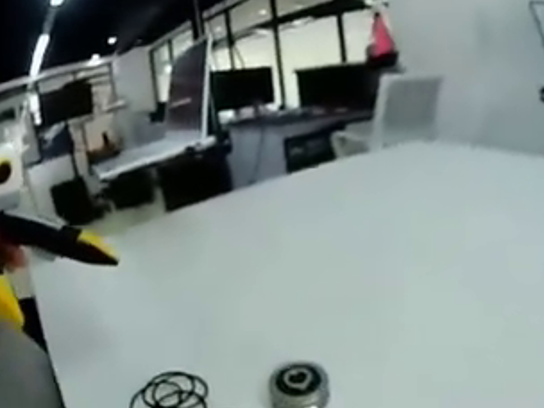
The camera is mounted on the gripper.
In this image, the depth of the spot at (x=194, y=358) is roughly 29.7 centimeters.
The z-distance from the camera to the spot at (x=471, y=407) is 20.1 centimeters.
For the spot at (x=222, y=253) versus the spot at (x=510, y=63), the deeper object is the spot at (x=510, y=63).
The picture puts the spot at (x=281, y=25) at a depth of 414.0 centimeters.
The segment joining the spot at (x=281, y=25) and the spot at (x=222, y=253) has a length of 424.4 centimeters.
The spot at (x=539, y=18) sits 175.6 centimeters from the camera.
